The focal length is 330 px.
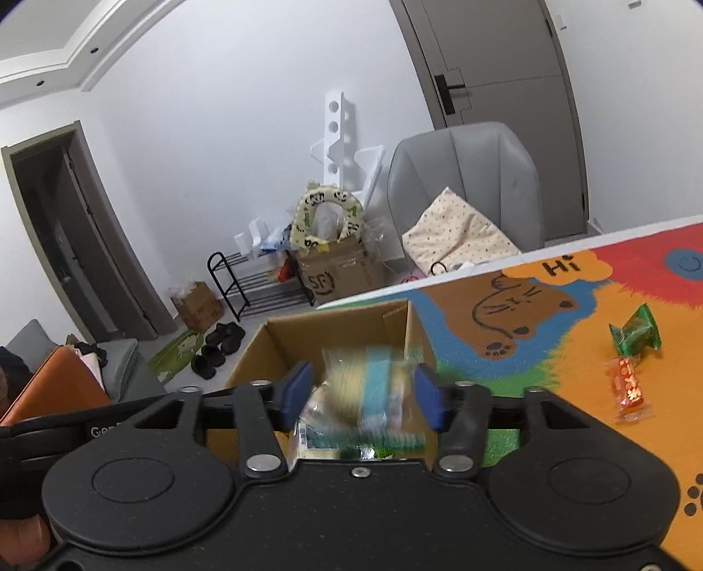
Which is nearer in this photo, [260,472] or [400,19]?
[260,472]

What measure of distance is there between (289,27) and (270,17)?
0.156 metres

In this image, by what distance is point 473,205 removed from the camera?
3.211ft

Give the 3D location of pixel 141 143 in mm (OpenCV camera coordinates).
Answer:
(-1622, -1082, 1854)

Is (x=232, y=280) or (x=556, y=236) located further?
(x=232, y=280)

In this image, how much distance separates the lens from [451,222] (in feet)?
3.089

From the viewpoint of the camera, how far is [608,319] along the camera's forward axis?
29.8 centimetres

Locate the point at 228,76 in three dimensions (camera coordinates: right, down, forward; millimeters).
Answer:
(-809, -1311, 1584)

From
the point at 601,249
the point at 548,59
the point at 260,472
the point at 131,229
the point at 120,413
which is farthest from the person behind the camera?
the point at 131,229

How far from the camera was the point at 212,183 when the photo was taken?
1971 millimetres

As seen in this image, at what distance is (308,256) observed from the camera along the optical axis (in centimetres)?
177.9

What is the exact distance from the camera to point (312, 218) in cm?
167.0

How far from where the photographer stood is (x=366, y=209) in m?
1.712

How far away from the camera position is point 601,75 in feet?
3.169

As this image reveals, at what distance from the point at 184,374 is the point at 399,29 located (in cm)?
245.1

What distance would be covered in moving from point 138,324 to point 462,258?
9.320ft

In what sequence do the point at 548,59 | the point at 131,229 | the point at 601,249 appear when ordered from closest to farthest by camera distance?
1. the point at 601,249
2. the point at 548,59
3. the point at 131,229

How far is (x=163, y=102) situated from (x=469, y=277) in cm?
231.9

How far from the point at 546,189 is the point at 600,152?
448 mm

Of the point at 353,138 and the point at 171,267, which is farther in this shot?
the point at 171,267

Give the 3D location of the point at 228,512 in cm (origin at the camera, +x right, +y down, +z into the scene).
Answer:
(-2.2, 3.7, 4.2)

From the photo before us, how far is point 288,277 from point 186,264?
3.295 ft

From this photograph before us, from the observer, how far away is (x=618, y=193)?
4.059ft
